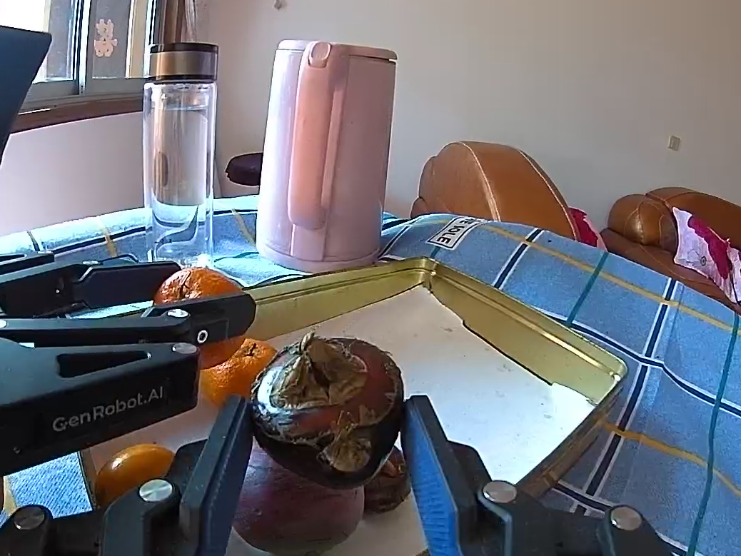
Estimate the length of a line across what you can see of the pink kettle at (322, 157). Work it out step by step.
True size ≈ 12.5 cm
Edges: (264, 152), (387, 163)
Size in pixels = sqrt((387 - 264)^2 + (163 - 152)^2) = 123 px
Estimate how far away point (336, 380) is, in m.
0.112
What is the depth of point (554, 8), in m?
1.858
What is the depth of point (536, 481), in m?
0.157
